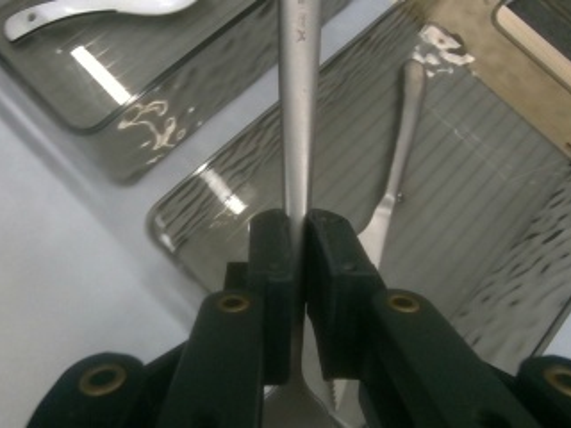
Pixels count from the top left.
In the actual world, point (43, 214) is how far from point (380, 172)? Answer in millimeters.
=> 209
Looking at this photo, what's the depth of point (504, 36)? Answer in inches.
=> 10.4
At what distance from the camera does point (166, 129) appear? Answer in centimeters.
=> 20.8
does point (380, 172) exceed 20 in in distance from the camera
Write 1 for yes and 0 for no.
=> 0
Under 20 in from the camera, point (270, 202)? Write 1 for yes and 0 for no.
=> 1
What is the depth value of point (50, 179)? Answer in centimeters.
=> 22.2
